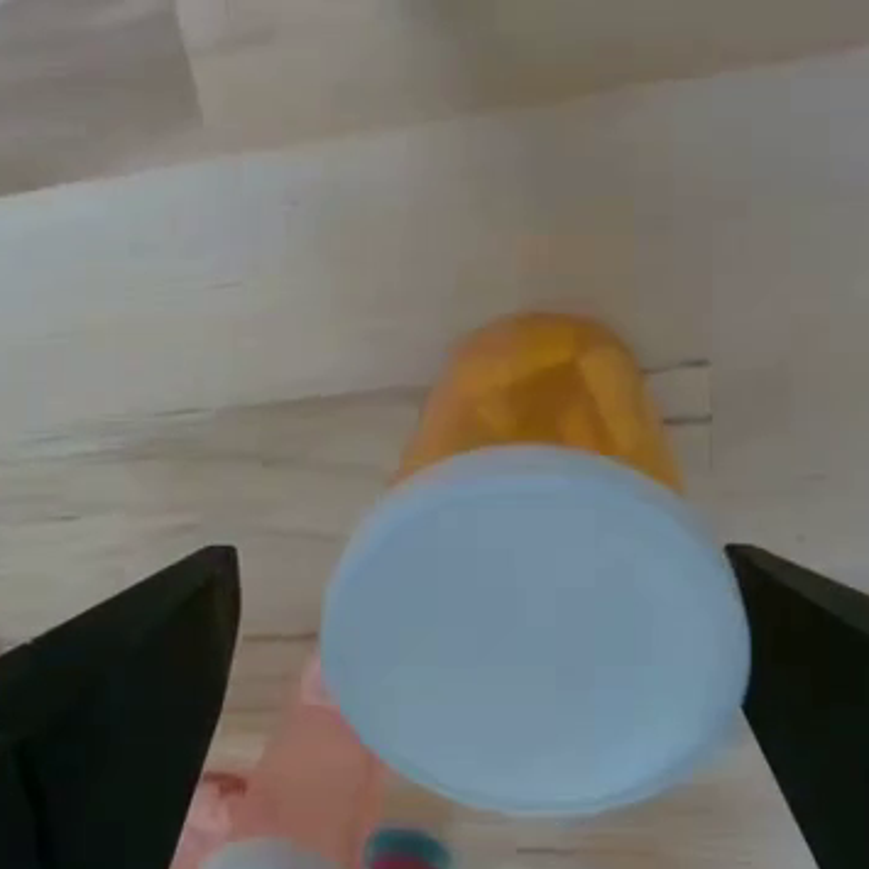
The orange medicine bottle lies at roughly 0.117 m from the camera.
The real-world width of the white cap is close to 0.041 m.
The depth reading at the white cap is 0.077 m.
